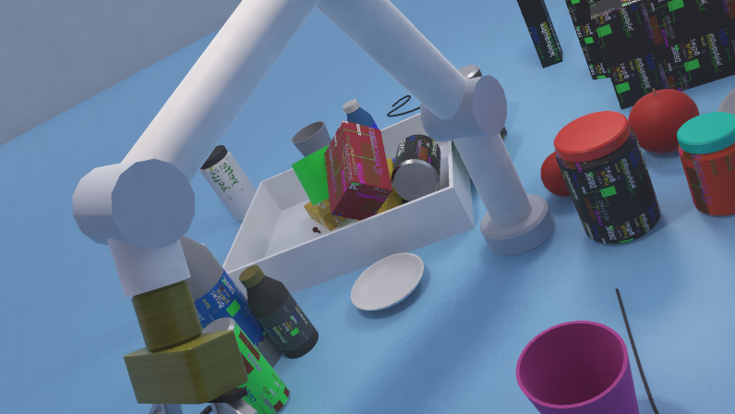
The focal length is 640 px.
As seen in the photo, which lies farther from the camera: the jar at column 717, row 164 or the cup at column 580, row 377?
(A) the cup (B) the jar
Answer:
B
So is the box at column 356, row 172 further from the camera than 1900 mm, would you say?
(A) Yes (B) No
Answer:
B
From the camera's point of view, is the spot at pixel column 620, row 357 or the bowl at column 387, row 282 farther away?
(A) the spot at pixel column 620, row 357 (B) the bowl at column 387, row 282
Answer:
B
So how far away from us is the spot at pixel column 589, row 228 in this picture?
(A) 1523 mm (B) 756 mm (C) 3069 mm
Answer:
B
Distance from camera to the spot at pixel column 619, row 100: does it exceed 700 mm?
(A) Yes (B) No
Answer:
A
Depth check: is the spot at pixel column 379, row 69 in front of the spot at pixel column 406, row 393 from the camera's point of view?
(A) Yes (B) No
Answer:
B
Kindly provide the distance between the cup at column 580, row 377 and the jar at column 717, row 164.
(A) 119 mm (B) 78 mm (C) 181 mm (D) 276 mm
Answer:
D
